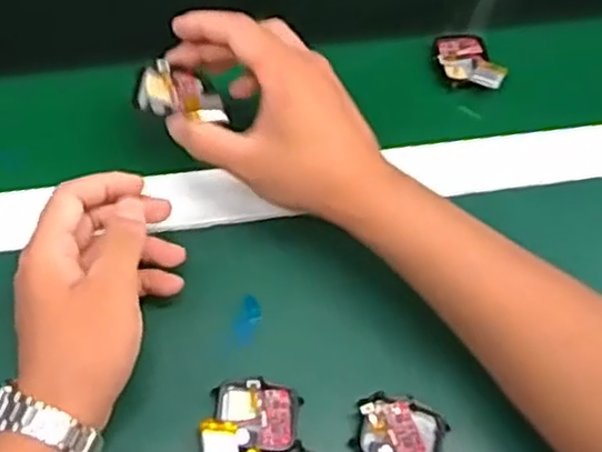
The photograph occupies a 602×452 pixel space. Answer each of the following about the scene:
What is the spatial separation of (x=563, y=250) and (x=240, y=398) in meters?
0.232

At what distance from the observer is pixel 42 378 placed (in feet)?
1.150

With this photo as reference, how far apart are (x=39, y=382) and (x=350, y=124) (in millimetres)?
207

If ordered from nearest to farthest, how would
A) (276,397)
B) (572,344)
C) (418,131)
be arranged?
(572,344) → (276,397) → (418,131)

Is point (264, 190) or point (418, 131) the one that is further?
point (418, 131)

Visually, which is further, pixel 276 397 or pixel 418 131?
pixel 418 131

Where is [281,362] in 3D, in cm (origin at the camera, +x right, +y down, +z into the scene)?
(-1.2, 7.8, 44.2)

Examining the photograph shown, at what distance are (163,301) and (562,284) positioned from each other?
8.27 inches

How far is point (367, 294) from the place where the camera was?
1.485 feet

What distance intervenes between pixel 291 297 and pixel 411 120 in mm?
183

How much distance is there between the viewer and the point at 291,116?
1.339 feet

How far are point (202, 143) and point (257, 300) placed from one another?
97 millimetres

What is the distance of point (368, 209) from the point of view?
1.357 feet

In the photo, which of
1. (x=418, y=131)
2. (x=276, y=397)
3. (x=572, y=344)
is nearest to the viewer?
(x=572, y=344)

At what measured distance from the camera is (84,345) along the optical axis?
1.163 ft

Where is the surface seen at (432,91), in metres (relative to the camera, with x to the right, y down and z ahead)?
(0.093, -0.096, 0.567)

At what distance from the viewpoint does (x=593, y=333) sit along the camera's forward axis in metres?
0.376

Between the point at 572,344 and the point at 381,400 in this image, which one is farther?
the point at 381,400

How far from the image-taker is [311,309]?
45.2 centimetres

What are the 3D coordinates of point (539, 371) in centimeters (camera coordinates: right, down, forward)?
(11.5, 7.1, 38.7)

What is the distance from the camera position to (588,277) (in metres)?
0.503

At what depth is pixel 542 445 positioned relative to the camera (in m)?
0.413
